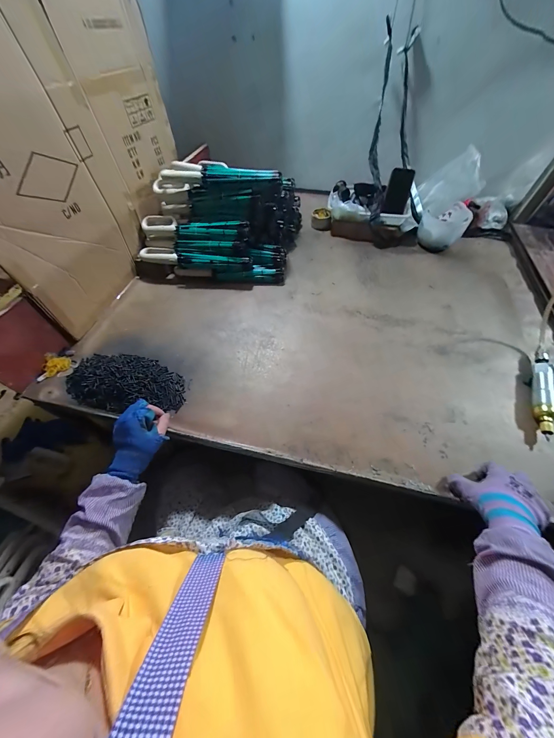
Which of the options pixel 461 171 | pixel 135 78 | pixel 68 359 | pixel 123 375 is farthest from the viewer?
pixel 461 171

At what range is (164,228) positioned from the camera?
81.4cm

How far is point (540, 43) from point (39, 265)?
1.529 metres

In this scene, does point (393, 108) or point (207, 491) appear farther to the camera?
point (393, 108)

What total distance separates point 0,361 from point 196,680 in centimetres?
69.4

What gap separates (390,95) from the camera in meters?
0.876

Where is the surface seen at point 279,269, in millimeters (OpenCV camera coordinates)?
(7, -314, 808)

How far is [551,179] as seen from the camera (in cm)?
89.7

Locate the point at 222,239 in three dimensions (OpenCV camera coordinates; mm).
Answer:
(-163, -390, 768)

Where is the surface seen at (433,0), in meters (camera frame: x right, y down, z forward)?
(0.450, -1.062, 0.738)

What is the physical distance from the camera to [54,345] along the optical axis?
641mm

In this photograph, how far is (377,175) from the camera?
911mm

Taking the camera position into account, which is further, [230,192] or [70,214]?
[230,192]

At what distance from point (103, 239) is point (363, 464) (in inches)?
34.00

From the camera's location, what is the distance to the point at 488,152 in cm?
97.4

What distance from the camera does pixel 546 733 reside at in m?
0.169

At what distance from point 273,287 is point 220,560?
0.731 meters

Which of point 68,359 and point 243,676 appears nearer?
point 243,676

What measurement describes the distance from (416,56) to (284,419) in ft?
4.046

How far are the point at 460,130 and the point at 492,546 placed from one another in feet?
4.342

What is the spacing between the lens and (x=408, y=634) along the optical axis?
78.3 cm

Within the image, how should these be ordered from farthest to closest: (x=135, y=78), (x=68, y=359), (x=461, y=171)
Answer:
(x=461, y=171) > (x=135, y=78) > (x=68, y=359)

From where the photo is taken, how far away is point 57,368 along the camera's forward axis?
2.064 ft
